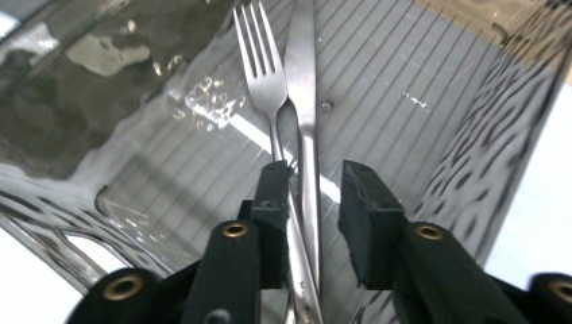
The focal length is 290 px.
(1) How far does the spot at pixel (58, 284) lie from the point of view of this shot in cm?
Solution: Looks like 14.6 cm.
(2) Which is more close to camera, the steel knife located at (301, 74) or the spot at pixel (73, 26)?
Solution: The nearer one is the spot at pixel (73, 26).
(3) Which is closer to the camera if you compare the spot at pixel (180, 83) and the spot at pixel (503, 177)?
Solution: It's the spot at pixel (503, 177).
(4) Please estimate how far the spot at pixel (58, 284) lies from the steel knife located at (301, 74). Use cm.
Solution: Close to 17.4 cm.
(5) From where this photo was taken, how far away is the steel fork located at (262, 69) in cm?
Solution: I'd estimate 18.4 cm.
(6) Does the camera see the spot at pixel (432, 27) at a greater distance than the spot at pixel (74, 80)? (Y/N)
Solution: Y
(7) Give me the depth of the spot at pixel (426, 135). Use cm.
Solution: Somewhere near 17.9 cm.
